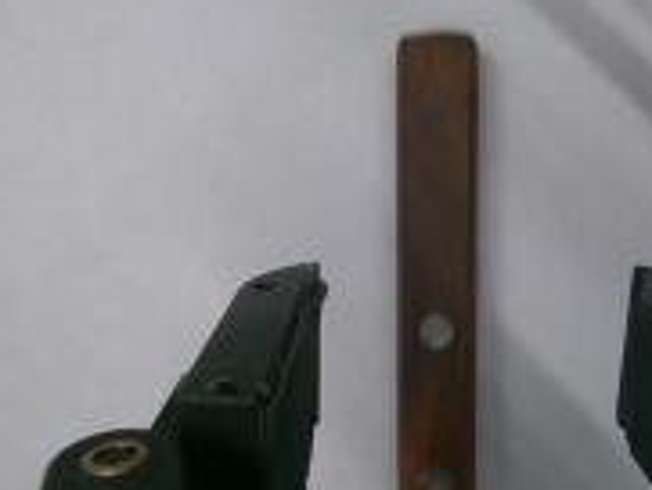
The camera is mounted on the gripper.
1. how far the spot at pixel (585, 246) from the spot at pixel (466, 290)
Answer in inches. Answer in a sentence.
The spot at pixel (585, 246) and the spot at pixel (466, 290) sit about 1.0 in from each other.
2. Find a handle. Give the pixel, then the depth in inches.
(437, 282), 5.7 in
